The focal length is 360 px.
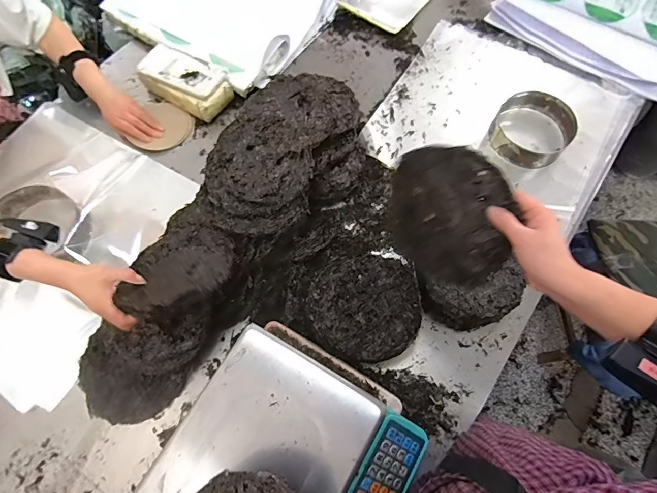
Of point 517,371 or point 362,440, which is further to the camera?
point 517,371

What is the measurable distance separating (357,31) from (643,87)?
2.428 feet

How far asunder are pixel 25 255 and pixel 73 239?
17.3 cm

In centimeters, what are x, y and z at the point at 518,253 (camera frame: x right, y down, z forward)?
(22.1, 0.9, 40.3)

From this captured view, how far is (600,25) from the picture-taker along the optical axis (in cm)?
99.5

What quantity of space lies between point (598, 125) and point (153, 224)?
3.510 ft

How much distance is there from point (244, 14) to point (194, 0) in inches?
5.74

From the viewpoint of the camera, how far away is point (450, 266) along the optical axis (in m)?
0.493

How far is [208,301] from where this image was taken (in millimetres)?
659

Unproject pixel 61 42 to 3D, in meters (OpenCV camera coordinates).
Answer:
(-0.591, -0.450, 0.865)

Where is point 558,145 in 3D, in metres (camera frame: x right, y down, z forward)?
(0.567, -0.247, 0.861)

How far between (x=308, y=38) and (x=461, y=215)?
0.773 metres

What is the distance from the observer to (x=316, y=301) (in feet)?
2.099

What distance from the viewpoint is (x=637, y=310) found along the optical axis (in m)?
0.338

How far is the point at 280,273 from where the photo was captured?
27.72 inches

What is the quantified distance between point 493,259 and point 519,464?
24.4 centimetres

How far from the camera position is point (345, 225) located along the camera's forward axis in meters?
0.771

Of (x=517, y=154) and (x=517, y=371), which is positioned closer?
(x=517, y=154)

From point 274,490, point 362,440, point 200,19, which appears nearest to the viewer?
point 274,490

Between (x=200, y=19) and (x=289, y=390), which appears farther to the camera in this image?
(x=200, y=19)

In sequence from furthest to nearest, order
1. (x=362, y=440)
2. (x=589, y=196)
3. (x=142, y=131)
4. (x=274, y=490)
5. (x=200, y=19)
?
(x=200, y=19) > (x=142, y=131) > (x=589, y=196) > (x=362, y=440) > (x=274, y=490)

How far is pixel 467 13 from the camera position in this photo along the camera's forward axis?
101.6cm

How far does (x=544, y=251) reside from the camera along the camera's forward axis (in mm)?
386
